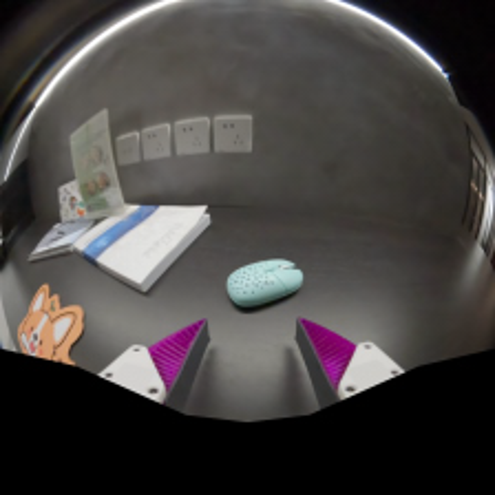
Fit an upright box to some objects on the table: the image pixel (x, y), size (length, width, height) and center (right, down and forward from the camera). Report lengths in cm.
mint green computer mouse: [266, 281], [9.8, 5.0, 3.3], [2.4, 4.9, 25.3] cm

